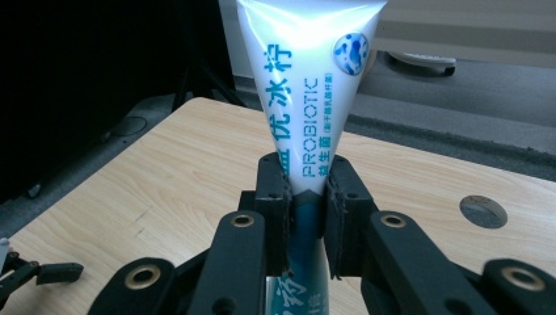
Input: Figure out whether the spot at (386,197) or the spot at (467,20) is nearer the camera.
Output: Of the spot at (467,20) and the spot at (386,197), the lower depth value goes to the spot at (386,197).
Input: Figure out whether the spot at (317,127) or the spot at (181,19) is nearer the camera.
Output: Of the spot at (181,19) and the spot at (317,127), the lower depth value goes to the spot at (317,127).
Input: Figure out whether the spot at (375,189) or the spot at (59,83) is nearer the camera.
Output: Of the spot at (59,83) and the spot at (375,189), the lower depth value goes to the spot at (375,189).
Input: What is the true 3D distance from the spot at (181,19) to the spot at (386,197)?
Output: Straight-line distance, the spot at (181,19) to the spot at (386,197): 131.5 centimetres.
